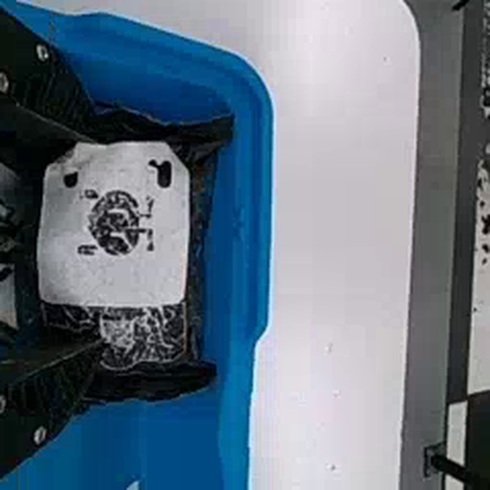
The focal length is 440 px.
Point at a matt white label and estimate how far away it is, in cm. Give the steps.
Position in the image: (113, 239)
Edges: (113, 145), (113, 305)
Size in pixels = 305 − 145 = 160 px
Actual size ≈ 6.1 cm
Distance = focal length × actual size ÷ size in pixels = 440 × 6.1 ÷ 160 = 16.8 cm
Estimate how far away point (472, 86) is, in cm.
157.7
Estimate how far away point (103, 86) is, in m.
0.180
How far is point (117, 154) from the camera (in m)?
0.167
